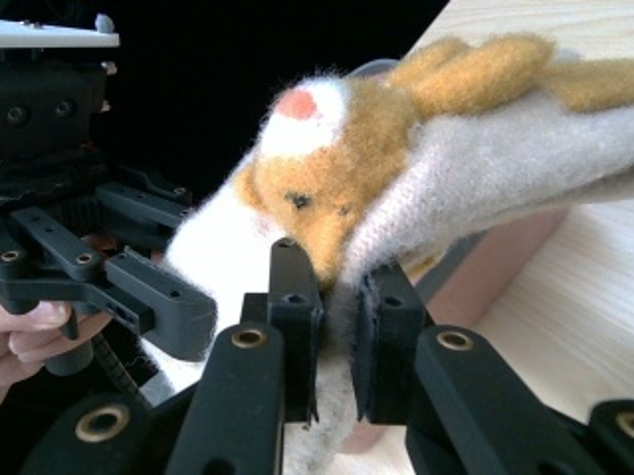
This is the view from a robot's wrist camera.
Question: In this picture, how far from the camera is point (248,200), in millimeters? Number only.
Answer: 117

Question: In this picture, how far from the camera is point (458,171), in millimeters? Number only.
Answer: 95

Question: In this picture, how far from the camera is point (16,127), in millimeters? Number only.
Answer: 160

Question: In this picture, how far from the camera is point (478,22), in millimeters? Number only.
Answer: 438

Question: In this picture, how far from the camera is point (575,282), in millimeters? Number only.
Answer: 276

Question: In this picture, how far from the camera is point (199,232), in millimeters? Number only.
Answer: 140

